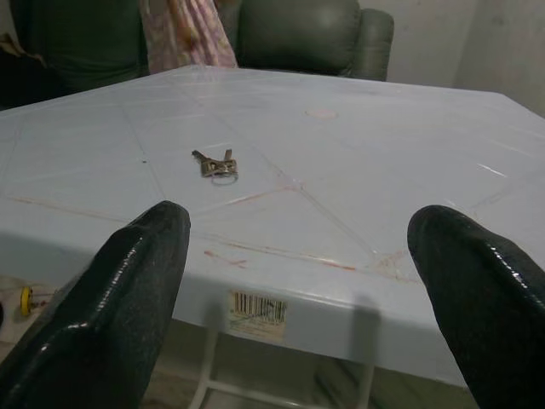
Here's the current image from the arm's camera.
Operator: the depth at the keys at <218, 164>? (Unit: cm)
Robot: 30.8
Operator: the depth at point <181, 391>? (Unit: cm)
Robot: 93.1
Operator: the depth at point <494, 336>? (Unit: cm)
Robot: 6.6
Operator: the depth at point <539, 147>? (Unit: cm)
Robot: 43.0
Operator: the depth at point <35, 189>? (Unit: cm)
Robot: 25.4
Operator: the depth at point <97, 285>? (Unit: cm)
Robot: 6.1
